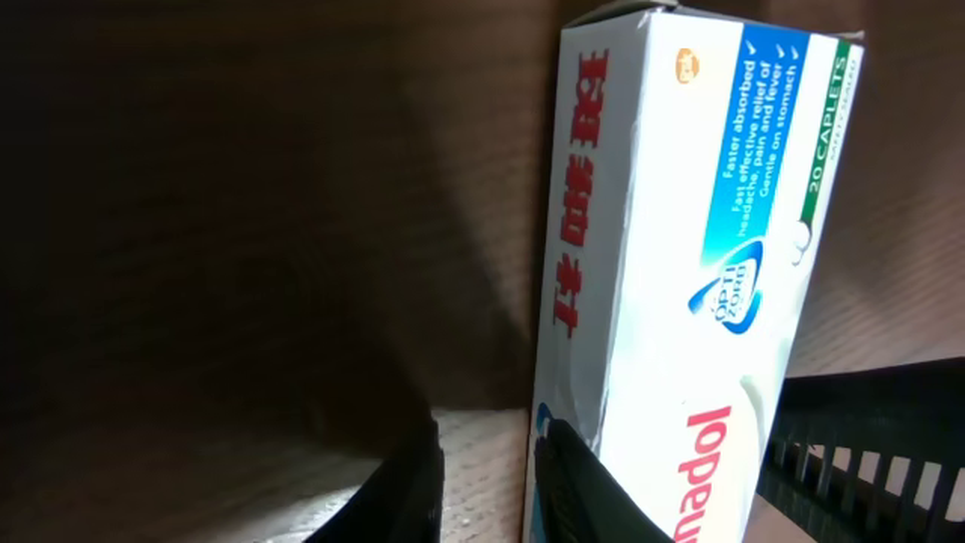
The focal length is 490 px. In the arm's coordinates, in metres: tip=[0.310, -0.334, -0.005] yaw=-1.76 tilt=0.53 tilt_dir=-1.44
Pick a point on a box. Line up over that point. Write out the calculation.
Box: pixel (704, 97)
Going straight down, the gripper lands at: (460, 421)
Error right in the image: about 0.027 m
Error up in the image: about 0.064 m
Image right, in the arm's axes = (cos(yaw), sin(yaw)) = (cos(-1.76), sin(-1.76)) = (-0.188, -0.982)
Image up, in the arm's axes = (-sin(yaw), cos(yaw)) = (0.982, -0.188)
Move = error right * image right + error up * image up = 0.027 * (-0.188, -0.982) + 0.064 * (0.982, -0.188) = (0.058, -0.039) m
New position = tip + move = (0.310, -0.334) + (0.058, -0.039) = (0.368, -0.373) m
Distance to move = sqrt(0.058^2 + (-0.039)^2) = 0.070 m
Lined up before moving (within 0.02 m)? 0.070 >= 0.02, so no
